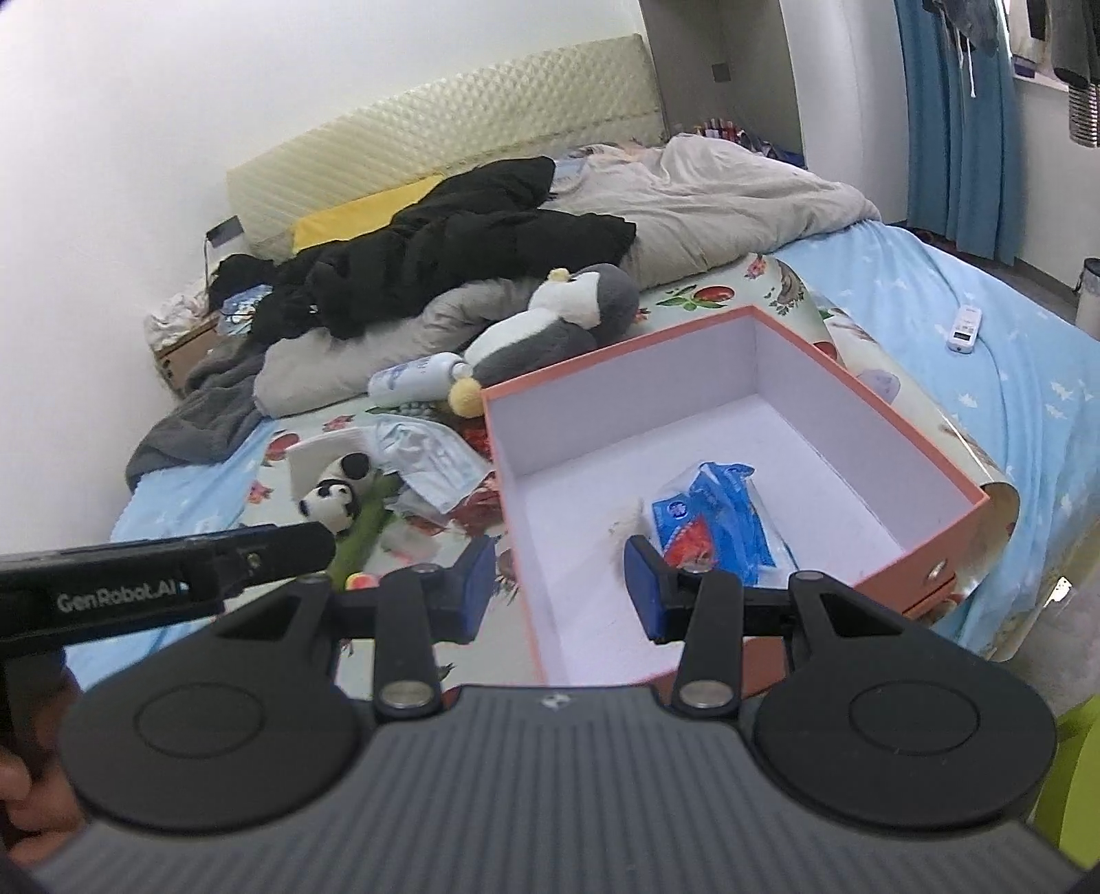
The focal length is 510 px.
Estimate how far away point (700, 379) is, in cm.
55.6
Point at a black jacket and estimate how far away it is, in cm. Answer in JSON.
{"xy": [479, 225], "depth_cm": 80.4}
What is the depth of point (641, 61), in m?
1.767
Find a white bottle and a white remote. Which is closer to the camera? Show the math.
White bottle: at (430, 377), depth ≈ 62.6 cm
White remote: at (964, 330), depth ≈ 54.4 cm
Compare the depths: 54.4 < 62.6
Closer to the camera: white remote
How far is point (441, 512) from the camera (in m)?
0.550
